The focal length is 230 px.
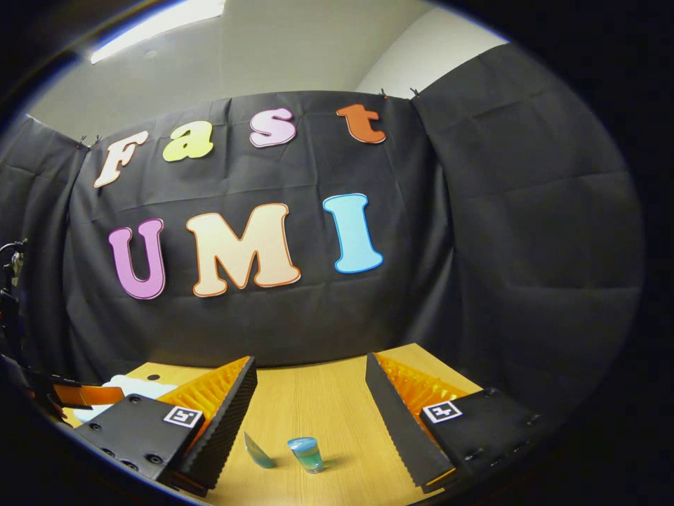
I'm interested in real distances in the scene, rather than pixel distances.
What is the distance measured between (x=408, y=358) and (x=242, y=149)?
3.597 feet

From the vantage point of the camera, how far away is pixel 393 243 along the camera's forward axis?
2.616ft

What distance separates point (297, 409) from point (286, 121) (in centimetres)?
121.0

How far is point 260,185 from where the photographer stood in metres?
0.759

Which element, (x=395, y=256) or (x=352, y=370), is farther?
(x=395, y=256)

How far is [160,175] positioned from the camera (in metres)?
0.637

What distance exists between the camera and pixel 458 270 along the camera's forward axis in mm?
851

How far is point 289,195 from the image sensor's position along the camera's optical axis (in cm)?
77.4

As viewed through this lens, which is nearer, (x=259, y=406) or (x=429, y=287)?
(x=259, y=406)

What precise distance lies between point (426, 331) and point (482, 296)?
0.279 meters

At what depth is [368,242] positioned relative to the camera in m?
0.783

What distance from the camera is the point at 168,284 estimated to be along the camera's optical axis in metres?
0.609

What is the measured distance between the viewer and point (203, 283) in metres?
0.648

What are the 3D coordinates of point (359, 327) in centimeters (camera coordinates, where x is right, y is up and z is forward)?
(8.3, -29.3, 74.7)

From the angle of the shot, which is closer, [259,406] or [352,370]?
[259,406]

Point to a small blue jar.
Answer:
(305, 452)

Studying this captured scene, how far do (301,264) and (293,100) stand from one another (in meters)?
0.905

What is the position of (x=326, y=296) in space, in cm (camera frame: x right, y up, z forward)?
(-3.4, -16.3, 73.1)
